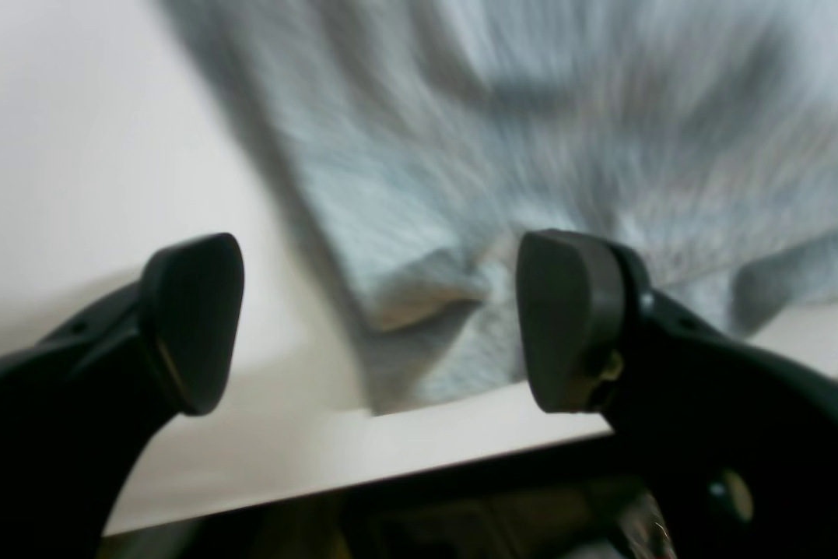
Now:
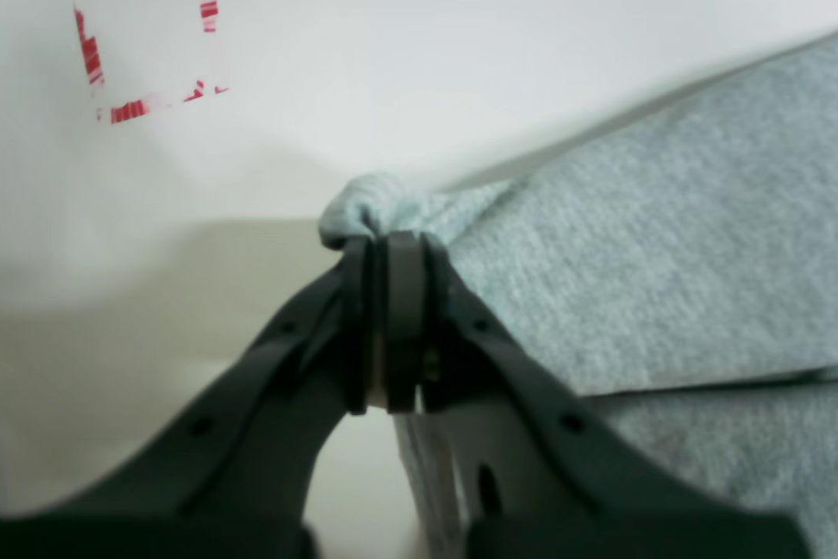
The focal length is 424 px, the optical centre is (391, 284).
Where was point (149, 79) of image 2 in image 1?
out of view
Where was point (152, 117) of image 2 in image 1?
out of view
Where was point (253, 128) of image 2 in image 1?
out of view
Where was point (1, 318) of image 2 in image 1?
out of view
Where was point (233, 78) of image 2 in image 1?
out of view
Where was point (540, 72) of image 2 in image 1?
out of view
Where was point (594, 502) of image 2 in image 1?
on the gripper
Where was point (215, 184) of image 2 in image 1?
out of view
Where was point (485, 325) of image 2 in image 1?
on the gripper
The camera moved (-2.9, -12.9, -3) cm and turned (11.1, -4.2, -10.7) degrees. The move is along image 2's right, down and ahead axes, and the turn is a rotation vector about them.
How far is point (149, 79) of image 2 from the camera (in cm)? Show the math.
Match in image 1: out of view, so can't triangulate
Estimated depth ≈ 22.2 cm
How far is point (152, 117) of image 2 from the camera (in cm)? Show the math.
Match in image 1: out of view, so can't triangulate
Estimated depth ≈ 22.2 cm
